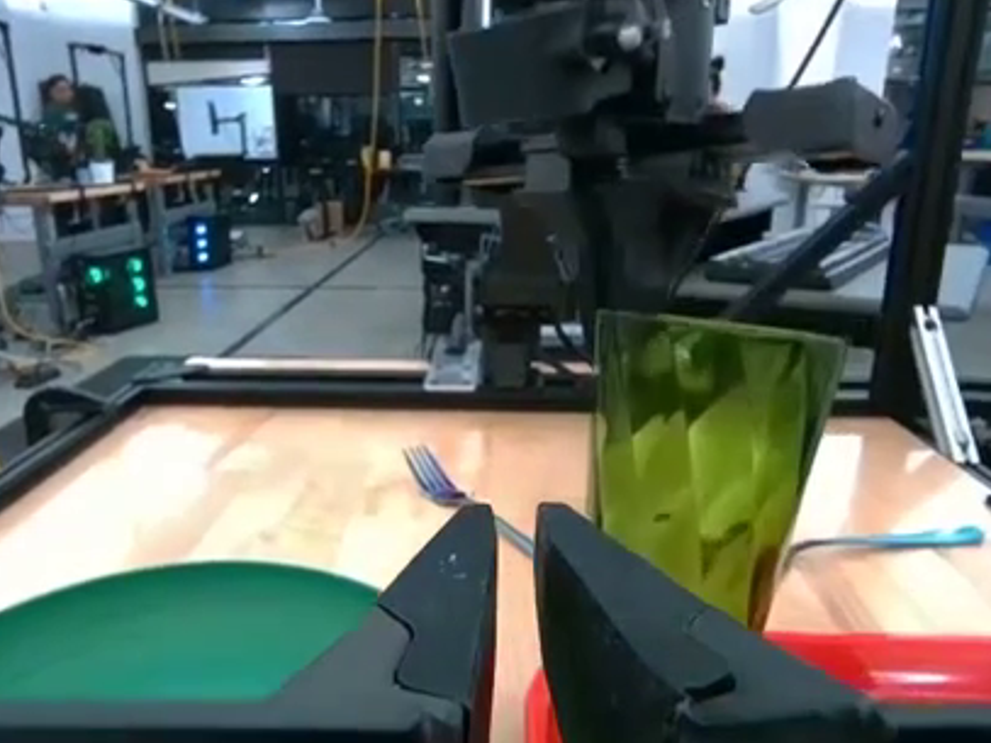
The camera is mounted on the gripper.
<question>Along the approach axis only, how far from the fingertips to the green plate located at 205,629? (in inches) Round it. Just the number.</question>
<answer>9</answer>
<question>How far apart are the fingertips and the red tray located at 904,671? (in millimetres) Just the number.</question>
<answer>342</answer>
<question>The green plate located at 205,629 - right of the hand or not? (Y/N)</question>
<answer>N</answer>
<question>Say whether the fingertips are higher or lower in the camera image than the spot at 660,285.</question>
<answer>lower</answer>
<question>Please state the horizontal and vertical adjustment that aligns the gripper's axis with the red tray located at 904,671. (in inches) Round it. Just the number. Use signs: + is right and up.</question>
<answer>[8, -7]</answer>
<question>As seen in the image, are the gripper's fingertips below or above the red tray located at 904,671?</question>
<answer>above</answer>
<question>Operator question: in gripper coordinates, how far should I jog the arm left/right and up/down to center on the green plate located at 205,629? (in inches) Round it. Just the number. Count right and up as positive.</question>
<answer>[-5, -7]</answer>
